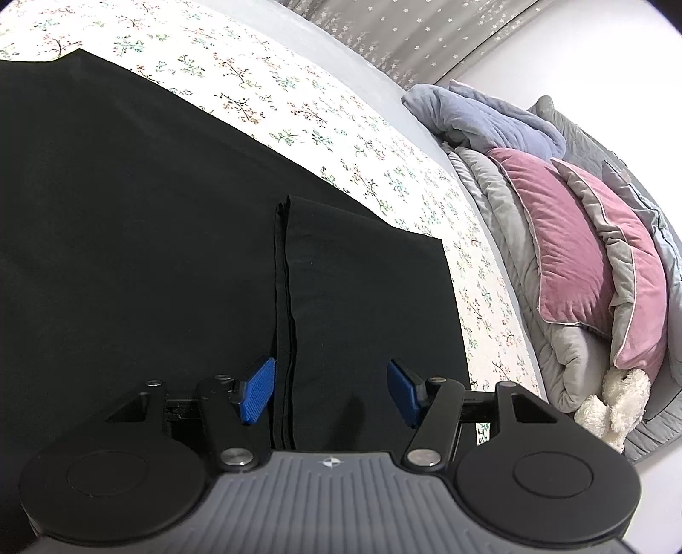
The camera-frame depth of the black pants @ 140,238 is 13.5 cm.
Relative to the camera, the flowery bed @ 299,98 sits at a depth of 33.5 cm.
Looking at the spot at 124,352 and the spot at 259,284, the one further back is the spot at 259,284.
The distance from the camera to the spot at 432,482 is 5.1 cm.
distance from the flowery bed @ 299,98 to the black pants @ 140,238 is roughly 29.4 cm
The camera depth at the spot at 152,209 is 14.5 cm.
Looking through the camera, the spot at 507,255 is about 62.4 cm away.
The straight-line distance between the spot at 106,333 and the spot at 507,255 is 70.8 cm.
